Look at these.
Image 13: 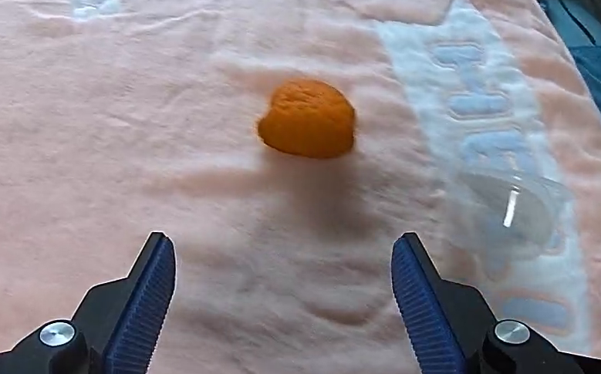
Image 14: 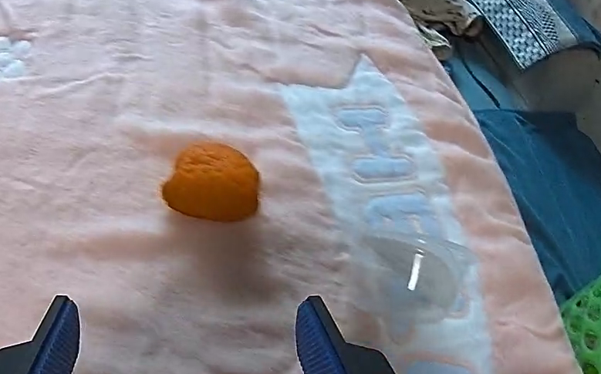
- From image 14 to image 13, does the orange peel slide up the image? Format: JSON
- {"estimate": "yes"}
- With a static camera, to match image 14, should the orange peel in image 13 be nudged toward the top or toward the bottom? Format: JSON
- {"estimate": "toward the bottom"}
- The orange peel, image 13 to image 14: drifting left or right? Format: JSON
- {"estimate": "left"}
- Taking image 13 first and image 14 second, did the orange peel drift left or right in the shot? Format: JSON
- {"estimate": "left"}
